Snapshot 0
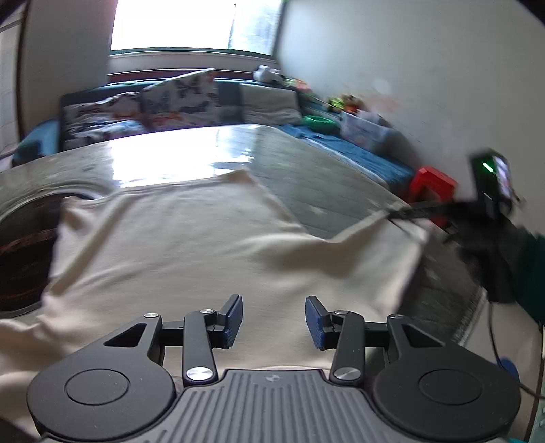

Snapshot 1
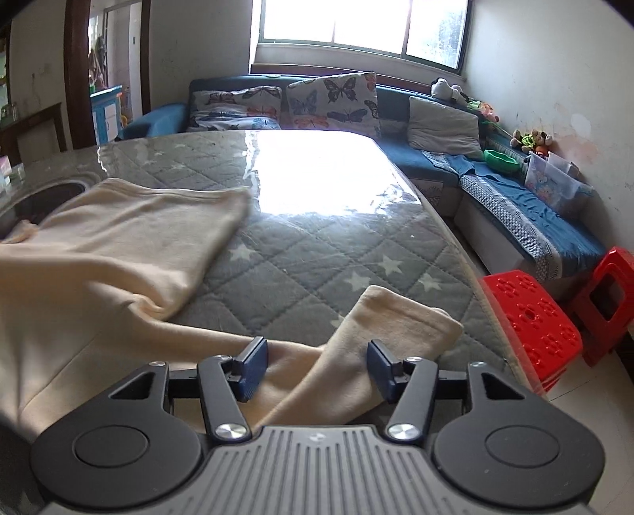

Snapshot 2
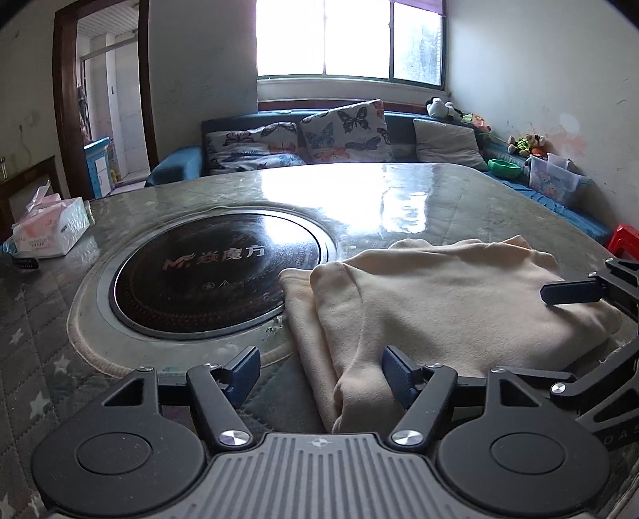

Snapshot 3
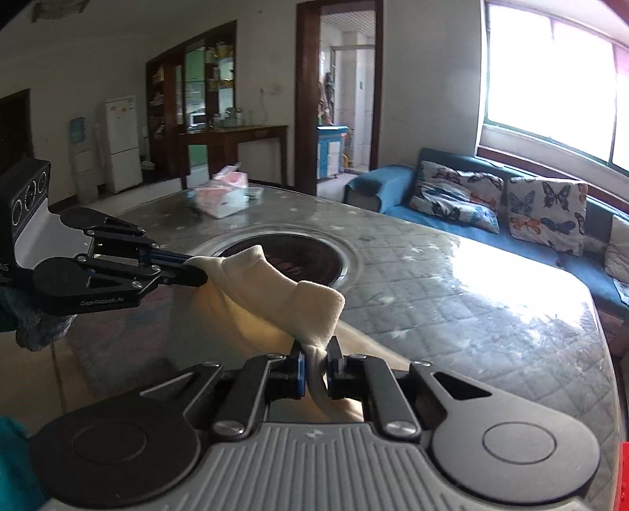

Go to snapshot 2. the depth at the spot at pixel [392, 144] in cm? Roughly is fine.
203 centimeters.
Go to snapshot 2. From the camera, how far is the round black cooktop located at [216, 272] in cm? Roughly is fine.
28 centimeters.
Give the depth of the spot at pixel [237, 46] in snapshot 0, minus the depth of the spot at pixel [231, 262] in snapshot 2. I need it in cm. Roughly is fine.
209 centimeters.
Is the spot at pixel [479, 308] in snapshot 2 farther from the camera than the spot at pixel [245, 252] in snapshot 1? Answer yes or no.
No.
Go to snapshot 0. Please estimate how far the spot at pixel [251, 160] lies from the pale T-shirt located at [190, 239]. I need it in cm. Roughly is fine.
26 centimeters.
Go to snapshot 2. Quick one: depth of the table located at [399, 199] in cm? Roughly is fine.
43 centimeters.
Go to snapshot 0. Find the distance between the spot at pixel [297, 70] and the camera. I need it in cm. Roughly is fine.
250 centimeters.
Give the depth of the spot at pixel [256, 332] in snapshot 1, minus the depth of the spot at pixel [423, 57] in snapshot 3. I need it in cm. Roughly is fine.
-144 centimeters.
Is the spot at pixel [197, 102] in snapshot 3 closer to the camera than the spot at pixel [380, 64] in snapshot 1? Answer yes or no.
No.
